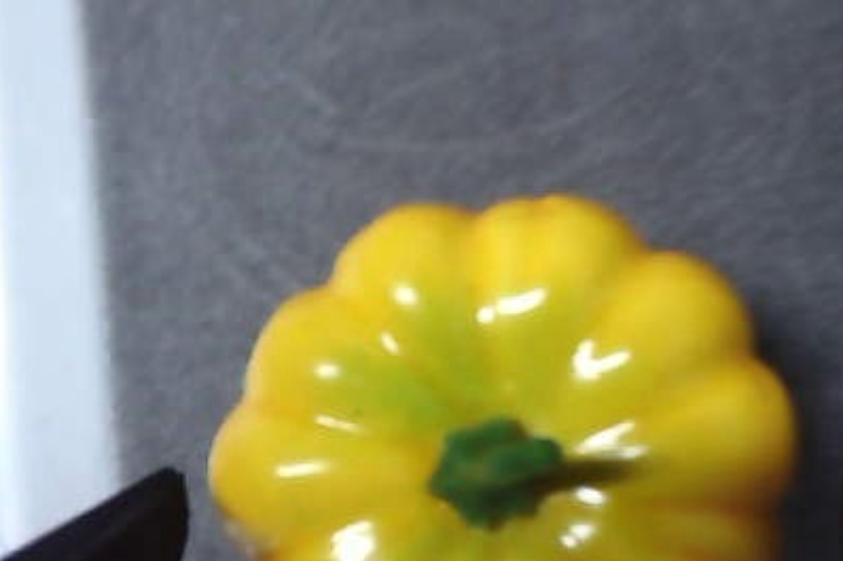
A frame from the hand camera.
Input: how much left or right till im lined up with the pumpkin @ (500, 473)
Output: Left 0.3cm.
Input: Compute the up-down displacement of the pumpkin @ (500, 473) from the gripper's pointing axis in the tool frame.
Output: Up 1.1cm.
